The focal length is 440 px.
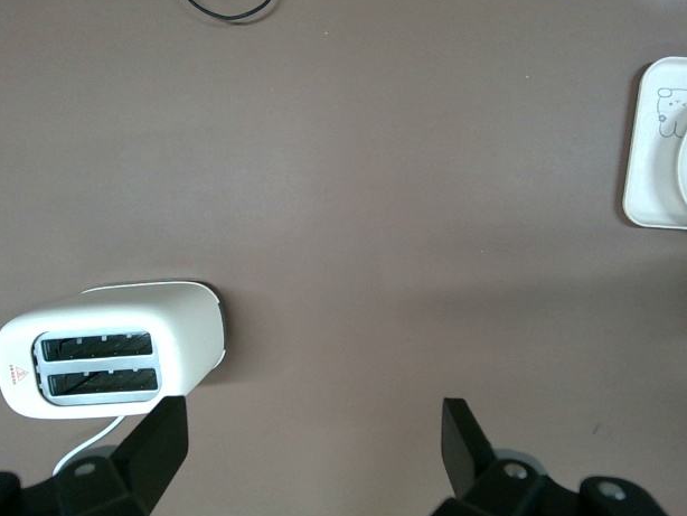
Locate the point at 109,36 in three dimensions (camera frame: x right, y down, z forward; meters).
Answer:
(-0.326, -0.308, 0.597)

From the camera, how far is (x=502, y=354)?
0.625m

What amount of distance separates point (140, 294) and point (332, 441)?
0.348 meters

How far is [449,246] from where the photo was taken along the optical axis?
61.2 cm

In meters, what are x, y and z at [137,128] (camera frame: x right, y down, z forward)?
(-0.292, -0.184, 0.609)

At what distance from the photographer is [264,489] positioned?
2.163 ft

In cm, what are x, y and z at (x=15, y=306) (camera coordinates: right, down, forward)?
(-49.3, 7.2, 64.3)

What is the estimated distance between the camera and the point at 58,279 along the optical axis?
63.6 centimetres

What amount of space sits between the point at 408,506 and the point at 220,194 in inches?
21.42

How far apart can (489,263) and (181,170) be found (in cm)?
45.5

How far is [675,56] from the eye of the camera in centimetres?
57.5

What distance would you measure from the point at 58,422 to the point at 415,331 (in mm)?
562

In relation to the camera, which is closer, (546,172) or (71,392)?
(71,392)

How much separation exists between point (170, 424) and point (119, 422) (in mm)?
619

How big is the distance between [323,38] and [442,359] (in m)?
0.479

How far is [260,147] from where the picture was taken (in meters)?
0.606

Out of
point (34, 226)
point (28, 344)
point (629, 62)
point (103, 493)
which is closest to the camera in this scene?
point (103, 493)

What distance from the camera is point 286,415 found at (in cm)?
64.6

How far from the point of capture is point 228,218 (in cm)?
61.8

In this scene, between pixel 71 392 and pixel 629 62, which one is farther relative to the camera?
pixel 629 62

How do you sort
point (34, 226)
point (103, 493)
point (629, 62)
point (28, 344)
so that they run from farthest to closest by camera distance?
point (34, 226) → point (629, 62) → point (28, 344) → point (103, 493)

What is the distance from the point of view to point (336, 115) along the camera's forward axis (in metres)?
0.598

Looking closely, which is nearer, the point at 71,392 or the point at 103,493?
the point at 103,493
